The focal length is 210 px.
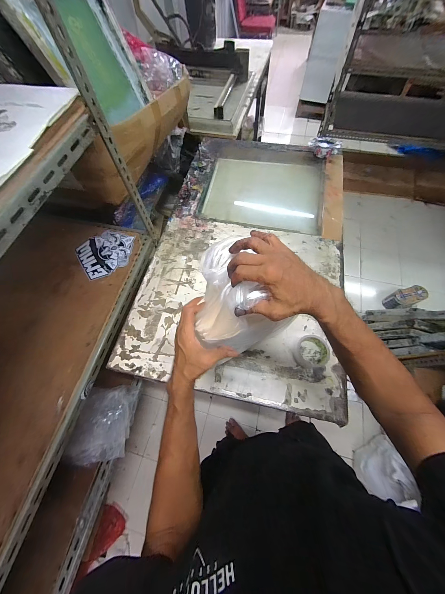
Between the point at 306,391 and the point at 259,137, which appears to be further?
the point at 259,137

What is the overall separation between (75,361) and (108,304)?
189mm

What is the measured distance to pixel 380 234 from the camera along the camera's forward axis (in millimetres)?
1714

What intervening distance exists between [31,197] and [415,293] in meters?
1.870

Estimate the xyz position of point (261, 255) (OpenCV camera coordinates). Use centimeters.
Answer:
(5.3, -5.7, 29.4)

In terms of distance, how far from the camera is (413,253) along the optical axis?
161.4 cm

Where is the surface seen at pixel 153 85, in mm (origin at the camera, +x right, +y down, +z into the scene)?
(-394, -1199, 1203)

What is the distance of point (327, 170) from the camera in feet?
3.188

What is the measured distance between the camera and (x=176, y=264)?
79.8cm

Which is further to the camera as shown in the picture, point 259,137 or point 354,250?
point 259,137

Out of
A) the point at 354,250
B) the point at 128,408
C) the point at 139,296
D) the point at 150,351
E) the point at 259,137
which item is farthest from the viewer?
the point at 259,137

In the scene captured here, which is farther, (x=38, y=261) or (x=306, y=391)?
(x=38, y=261)

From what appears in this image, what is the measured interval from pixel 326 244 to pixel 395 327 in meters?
0.665

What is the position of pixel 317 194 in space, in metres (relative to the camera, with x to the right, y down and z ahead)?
(0.410, -0.441, 0.913)

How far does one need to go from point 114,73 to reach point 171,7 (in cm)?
125.2

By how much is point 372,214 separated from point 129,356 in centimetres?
207.1

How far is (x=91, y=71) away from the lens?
0.742m

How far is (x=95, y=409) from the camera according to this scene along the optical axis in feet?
2.682

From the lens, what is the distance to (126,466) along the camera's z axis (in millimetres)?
1183

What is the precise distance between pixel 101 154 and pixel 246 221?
53.8cm

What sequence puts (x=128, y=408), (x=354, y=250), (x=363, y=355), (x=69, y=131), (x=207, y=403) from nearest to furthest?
(x=363, y=355) → (x=69, y=131) → (x=128, y=408) → (x=207, y=403) → (x=354, y=250)

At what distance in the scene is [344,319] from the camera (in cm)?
29.0

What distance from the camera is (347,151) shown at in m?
2.135
